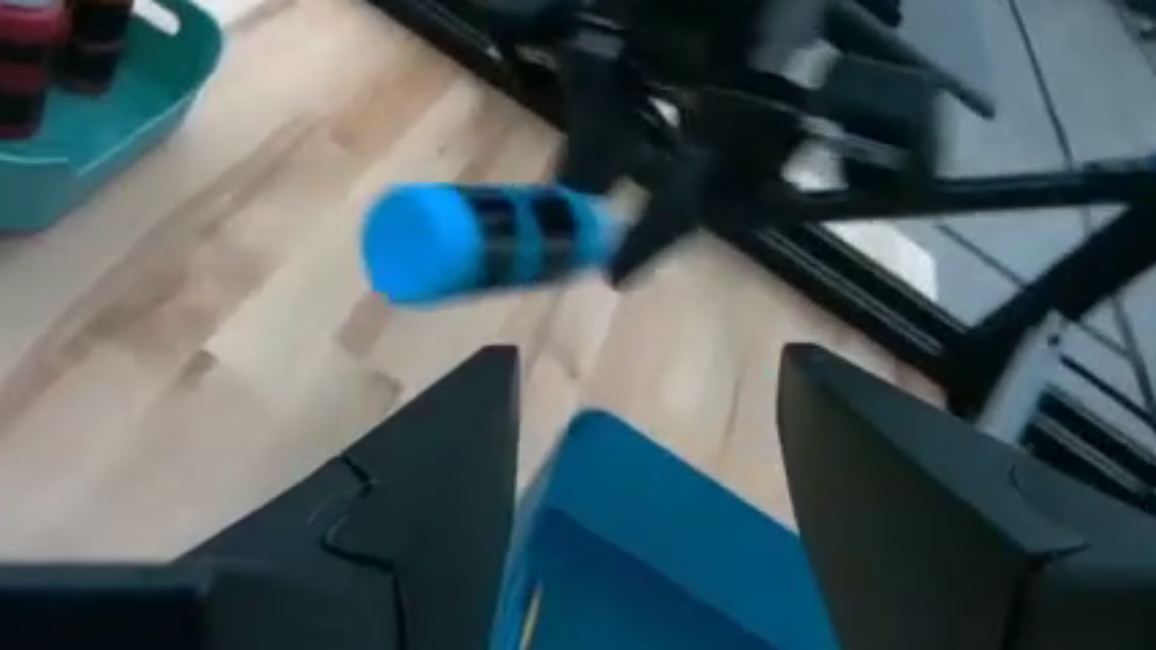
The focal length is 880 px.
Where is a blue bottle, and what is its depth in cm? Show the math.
Location: (463, 240)
Endpoints: (490, 186), (490, 289)
Size in the image = 289 - 186 = 103 px
Actual size ≈ 3.1 cm
Distance from the camera = focal length · actual size / size in the image = 880 · 3.1 / 103 = 26.5 cm
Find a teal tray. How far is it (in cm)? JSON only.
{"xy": [9, 183], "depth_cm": 35.8}
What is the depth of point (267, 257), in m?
0.454
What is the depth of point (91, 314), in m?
0.386
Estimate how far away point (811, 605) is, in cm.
43.0
